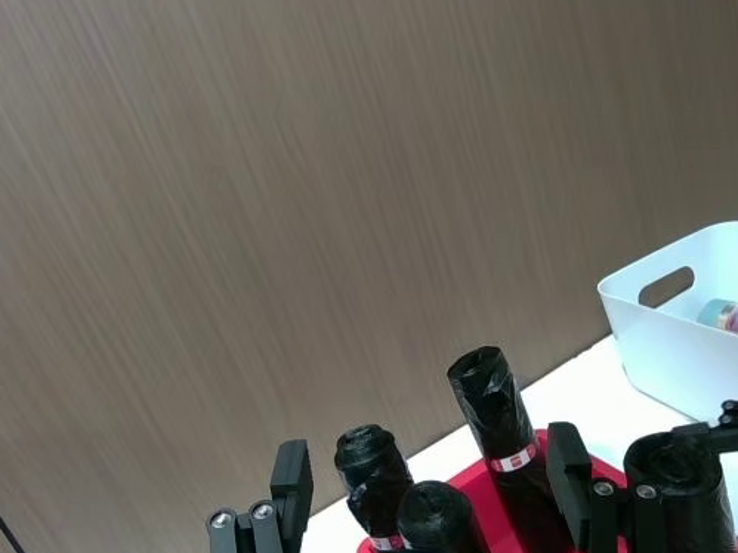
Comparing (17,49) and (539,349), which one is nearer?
(17,49)

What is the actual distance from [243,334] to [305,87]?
0.227 metres

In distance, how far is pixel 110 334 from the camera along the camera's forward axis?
49.1 cm

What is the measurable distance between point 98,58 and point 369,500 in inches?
15.08

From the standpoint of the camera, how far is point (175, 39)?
47.4 cm

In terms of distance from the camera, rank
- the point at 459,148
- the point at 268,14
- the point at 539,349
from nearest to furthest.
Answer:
the point at 268,14 → the point at 459,148 → the point at 539,349

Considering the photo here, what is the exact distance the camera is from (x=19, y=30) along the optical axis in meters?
0.436

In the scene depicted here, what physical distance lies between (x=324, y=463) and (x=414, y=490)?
29.8cm

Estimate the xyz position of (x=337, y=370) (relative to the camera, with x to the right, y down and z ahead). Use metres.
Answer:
(-0.029, 0.091, 0.571)

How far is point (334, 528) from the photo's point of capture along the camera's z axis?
0.560m

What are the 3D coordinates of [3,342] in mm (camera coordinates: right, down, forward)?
(-280, 50, 464)

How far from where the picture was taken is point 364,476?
0.365 meters

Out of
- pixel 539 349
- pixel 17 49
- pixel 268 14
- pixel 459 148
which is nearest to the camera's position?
pixel 17 49

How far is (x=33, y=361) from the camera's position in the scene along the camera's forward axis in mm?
473

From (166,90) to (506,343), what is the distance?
423 millimetres

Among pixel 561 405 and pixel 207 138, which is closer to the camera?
pixel 207 138

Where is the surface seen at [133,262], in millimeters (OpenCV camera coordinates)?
(-192, -12, 489)

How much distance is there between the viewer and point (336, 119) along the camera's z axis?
0.532 meters

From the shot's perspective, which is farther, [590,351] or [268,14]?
[590,351]

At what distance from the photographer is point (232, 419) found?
1.770 feet

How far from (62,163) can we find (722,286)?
650 millimetres

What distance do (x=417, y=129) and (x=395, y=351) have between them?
0.221 metres

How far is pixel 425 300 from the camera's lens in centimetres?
59.5
